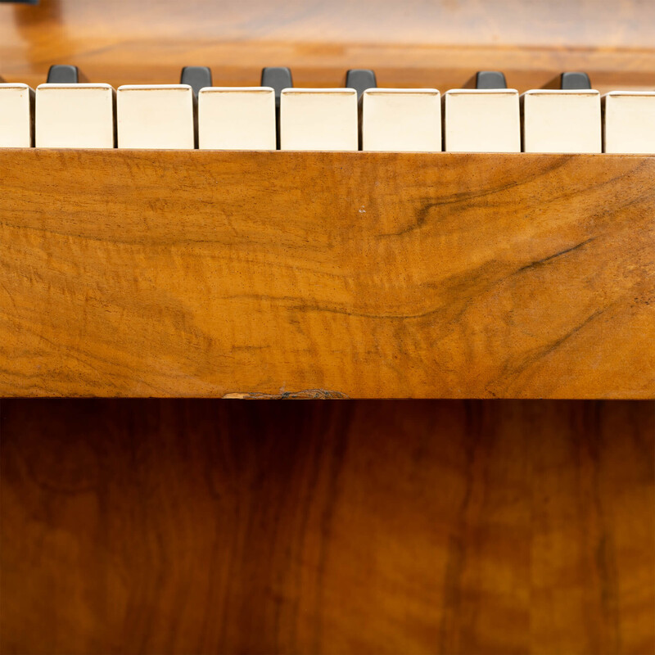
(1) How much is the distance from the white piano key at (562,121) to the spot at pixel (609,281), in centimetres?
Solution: About 4.9 centimetres.
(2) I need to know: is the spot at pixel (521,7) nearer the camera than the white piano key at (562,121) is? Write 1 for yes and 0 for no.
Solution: 0
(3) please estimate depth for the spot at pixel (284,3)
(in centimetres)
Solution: About 35.8 centimetres.
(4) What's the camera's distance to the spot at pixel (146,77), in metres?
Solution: About 0.353 metres.
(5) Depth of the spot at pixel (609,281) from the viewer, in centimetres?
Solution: About 24.4 centimetres.
